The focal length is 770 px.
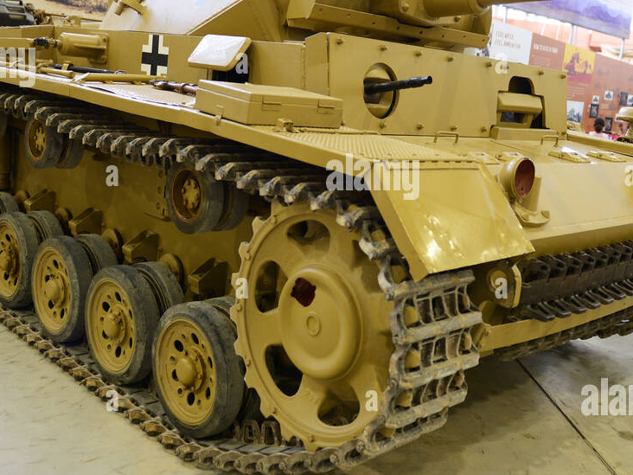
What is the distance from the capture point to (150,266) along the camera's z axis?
15.6ft

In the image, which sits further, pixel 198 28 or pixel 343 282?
pixel 198 28

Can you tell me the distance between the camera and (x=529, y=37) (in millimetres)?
11120

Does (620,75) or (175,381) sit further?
(620,75)

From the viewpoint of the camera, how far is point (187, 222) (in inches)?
172

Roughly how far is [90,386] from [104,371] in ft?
0.39

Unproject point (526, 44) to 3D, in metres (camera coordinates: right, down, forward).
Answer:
(3.10, -2.85, 11.09)

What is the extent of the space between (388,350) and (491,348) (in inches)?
25.9

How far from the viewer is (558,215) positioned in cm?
388

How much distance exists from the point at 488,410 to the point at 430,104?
204 centimetres

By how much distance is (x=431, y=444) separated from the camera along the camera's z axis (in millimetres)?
4454

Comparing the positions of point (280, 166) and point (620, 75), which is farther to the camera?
point (620, 75)

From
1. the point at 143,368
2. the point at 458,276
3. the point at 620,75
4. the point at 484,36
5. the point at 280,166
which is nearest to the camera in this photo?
the point at 458,276

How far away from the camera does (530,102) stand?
565 centimetres

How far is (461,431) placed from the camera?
15.3ft

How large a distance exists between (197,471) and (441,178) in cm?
199

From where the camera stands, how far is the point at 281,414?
3.64 m

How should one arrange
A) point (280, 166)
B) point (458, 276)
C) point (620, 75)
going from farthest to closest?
point (620, 75), point (280, 166), point (458, 276)

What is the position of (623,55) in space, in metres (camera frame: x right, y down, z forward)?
(7.10, -4.19, 17.20)

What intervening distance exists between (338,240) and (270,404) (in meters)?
0.92

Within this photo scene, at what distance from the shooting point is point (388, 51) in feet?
15.5

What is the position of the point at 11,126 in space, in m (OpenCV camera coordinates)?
(-2.55, -0.94, 6.66)

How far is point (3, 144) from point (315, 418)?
14.4 feet
